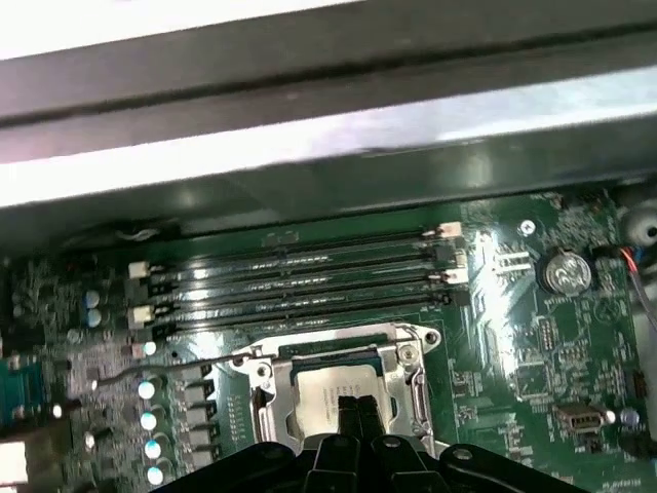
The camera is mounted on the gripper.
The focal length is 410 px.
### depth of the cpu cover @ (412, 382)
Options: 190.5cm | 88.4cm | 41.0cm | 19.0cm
19.0cm

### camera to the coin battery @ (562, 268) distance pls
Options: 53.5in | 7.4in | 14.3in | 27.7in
7.4in

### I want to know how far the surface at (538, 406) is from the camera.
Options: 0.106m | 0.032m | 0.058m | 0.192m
0.192m

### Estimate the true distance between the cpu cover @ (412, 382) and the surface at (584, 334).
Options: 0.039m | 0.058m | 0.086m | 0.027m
0.086m

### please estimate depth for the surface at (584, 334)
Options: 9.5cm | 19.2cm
19.2cm

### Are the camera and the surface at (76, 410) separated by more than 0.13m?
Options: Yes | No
Yes

